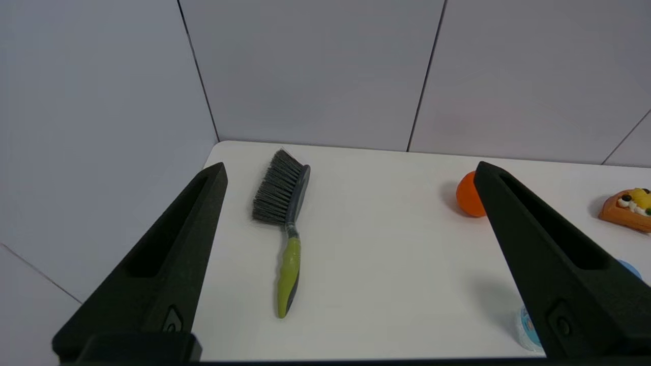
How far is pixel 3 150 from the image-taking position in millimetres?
275

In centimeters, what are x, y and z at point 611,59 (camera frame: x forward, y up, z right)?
(50.9, 20.0, 44.0)

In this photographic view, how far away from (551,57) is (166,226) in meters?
0.62

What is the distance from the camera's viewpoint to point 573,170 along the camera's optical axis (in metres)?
0.66

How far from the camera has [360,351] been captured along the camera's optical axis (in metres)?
0.42

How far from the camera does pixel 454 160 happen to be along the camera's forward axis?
2.198ft

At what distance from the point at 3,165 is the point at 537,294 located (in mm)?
383

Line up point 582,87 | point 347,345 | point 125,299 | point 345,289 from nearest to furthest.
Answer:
point 125,299, point 347,345, point 345,289, point 582,87

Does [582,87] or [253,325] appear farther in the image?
[582,87]

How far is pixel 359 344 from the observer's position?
16.89 inches

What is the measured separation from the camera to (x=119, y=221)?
418 millimetres

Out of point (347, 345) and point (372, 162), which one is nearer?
point (347, 345)

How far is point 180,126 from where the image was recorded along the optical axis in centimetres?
54.4

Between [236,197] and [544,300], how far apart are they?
56.1cm

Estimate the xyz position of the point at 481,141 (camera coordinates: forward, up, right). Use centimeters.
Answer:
(64.8, 9.1, 30.0)

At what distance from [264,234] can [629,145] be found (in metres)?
0.71

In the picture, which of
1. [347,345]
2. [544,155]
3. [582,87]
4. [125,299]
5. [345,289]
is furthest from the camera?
[544,155]

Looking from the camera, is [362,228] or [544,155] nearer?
[362,228]

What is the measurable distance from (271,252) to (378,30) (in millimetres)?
385

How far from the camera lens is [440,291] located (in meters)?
0.48

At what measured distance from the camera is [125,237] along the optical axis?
1.425 ft

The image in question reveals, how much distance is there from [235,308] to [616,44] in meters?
0.69

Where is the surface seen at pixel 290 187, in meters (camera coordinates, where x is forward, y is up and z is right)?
(0.560, 0.000, -0.068)
